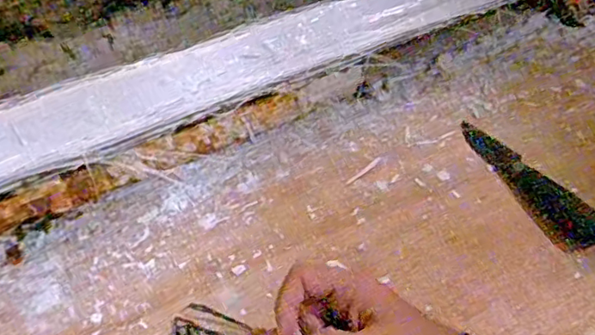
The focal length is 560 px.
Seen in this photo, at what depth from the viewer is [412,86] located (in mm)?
676

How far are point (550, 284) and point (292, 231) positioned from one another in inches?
9.25

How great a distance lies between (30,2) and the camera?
1590 millimetres

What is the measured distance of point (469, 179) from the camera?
1.823 feet

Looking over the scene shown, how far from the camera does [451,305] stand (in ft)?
1.490

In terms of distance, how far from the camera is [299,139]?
62.2cm

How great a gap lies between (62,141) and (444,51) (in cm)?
45.7

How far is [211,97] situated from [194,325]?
24.5cm

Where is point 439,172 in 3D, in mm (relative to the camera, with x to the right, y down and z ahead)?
(150, 5, 570)

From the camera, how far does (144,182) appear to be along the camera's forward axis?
59.3 centimetres

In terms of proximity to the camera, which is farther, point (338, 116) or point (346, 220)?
point (338, 116)

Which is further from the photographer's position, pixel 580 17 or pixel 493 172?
pixel 580 17

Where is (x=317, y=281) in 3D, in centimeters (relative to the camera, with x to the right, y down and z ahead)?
(1.9, 9.9, 48.9)

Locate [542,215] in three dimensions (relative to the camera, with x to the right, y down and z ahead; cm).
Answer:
(23.4, 4.6, 51.3)

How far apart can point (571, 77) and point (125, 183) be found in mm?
543

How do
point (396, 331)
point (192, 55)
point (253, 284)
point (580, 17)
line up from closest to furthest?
point (396, 331)
point (253, 284)
point (192, 55)
point (580, 17)

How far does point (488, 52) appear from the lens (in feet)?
2.374

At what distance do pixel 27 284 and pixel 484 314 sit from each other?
1.308 feet

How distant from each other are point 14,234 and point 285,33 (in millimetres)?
347

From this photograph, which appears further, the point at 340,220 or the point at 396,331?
the point at 340,220

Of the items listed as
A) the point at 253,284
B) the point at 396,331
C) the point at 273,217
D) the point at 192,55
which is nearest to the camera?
the point at 396,331

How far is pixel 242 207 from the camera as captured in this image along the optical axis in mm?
556

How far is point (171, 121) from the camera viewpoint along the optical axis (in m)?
0.553
